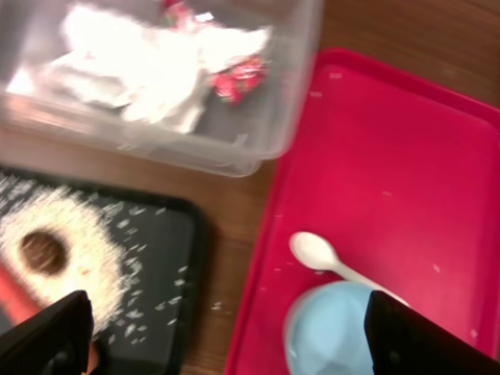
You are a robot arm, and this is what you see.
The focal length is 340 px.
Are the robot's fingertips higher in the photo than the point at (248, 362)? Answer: Yes
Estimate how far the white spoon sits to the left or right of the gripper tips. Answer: Right 0.088 meters
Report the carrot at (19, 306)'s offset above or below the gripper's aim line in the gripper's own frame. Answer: Down 0.151 meters
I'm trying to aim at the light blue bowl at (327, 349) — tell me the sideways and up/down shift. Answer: Right 0.101 meters, then down 0.236 meters
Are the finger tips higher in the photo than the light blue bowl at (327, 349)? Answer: Yes
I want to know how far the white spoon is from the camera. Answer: Roughly 0.364 meters
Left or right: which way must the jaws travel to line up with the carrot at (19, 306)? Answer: Left
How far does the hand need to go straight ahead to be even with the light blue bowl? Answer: Roughly 0.173 meters
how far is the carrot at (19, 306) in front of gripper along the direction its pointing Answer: Roughly 0.147 meters
